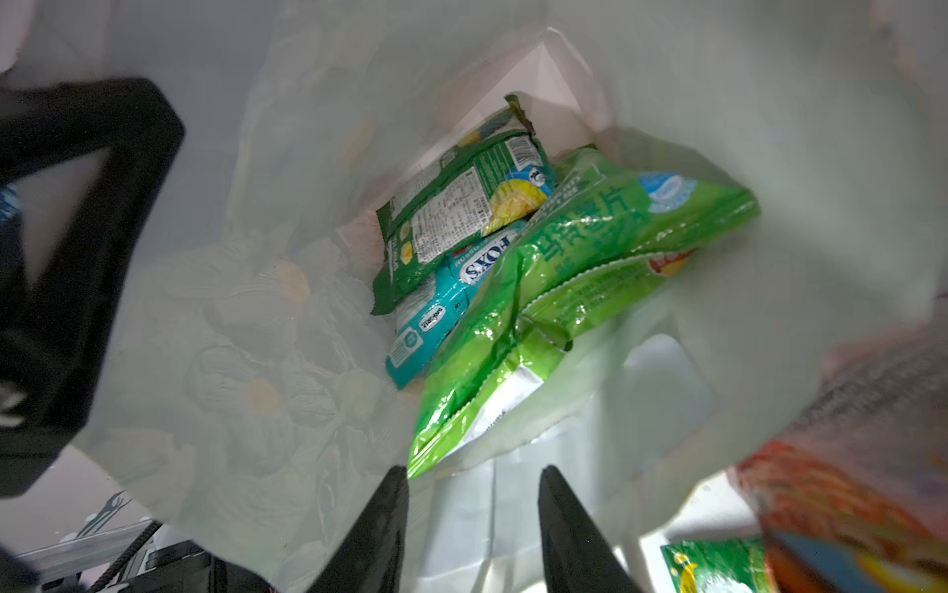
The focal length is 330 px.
If this image loads line by line from the bottom up, which of the teal packet near (436, 313) or the dark green packet near (457, 215) appears on screen first?
Answer: the teal packet
Cropping in from just one edge, from which edge, bottom or top, would the big green packet near (564, 308) survive longer than the dark green packet near (457, 215)?
Answer: top
If the gripper traveled in a straight line from the camera to each object, which trip would be longer, the big green packet near (564, 308) or the dark green packet near (457, 215)?
Answer: the dark green packet
